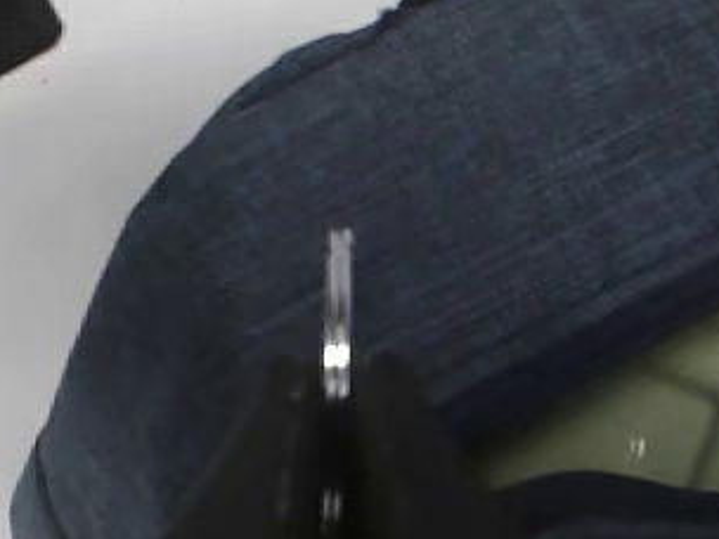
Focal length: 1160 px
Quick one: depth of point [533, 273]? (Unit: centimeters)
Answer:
Approximately 15.1 centimeters.
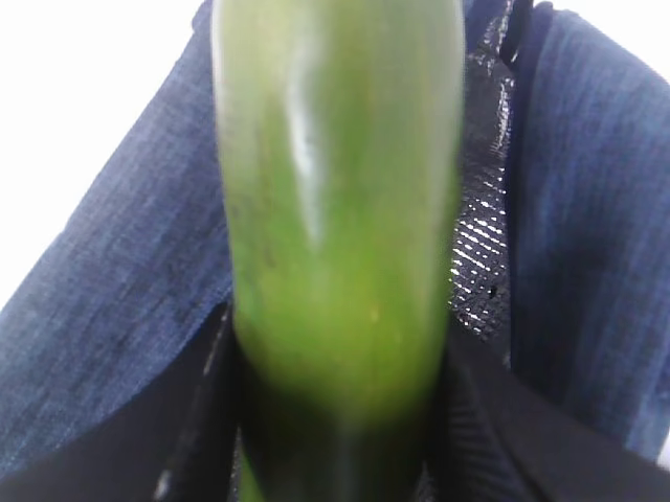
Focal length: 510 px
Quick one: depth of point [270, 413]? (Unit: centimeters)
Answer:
Approximately 8.5 centimeters.
